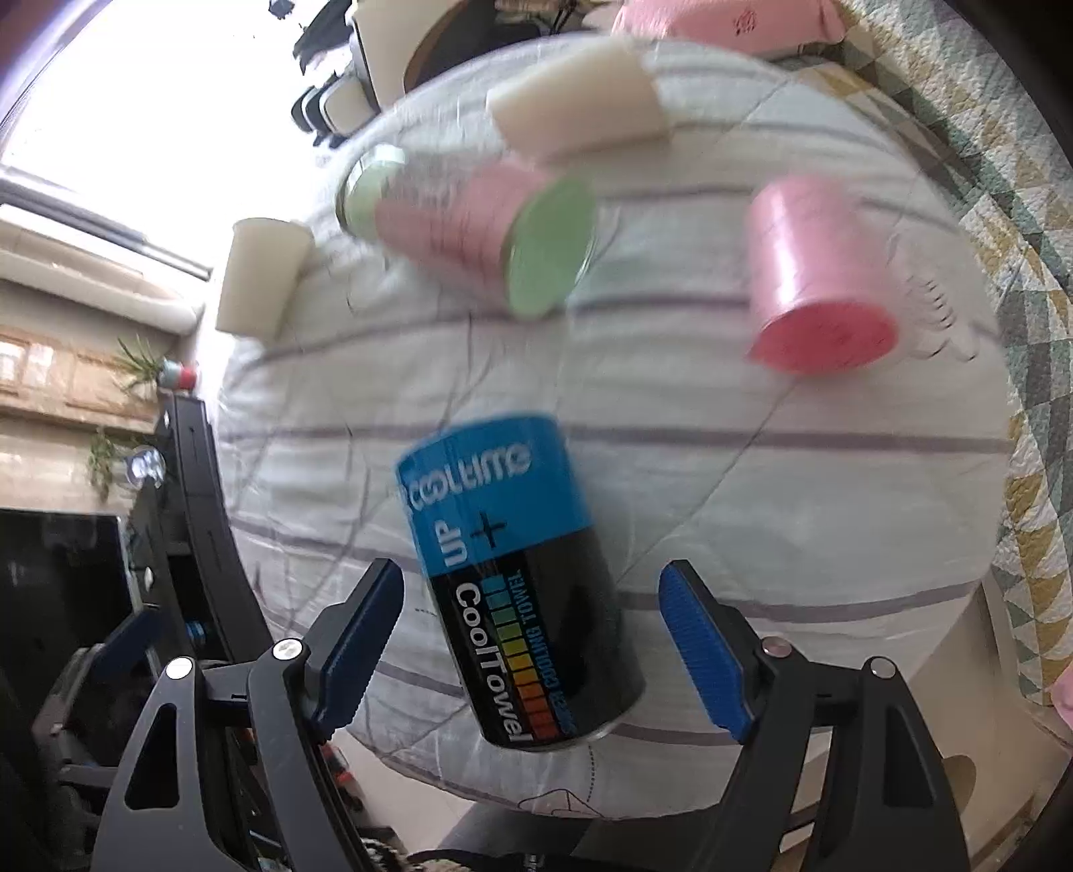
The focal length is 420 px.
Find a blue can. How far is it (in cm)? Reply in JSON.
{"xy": [504, 537], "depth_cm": 12.5}
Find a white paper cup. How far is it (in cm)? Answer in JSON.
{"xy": [266, 255], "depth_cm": 22.4}
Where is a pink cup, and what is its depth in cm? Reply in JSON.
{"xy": [825, 289], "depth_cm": 9.3}
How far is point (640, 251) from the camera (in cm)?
17.7
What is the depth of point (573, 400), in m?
0.181
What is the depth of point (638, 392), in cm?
17.1
